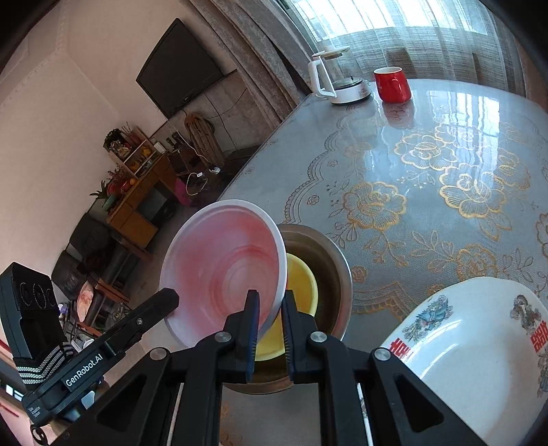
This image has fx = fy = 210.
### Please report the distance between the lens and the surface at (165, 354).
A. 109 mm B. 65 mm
B

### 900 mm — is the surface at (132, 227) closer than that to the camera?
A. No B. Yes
A

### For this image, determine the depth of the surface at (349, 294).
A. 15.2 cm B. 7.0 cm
A

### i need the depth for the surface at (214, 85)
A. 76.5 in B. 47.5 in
B

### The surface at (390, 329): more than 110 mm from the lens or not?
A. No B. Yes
B

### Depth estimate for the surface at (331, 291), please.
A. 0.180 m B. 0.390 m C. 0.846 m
A

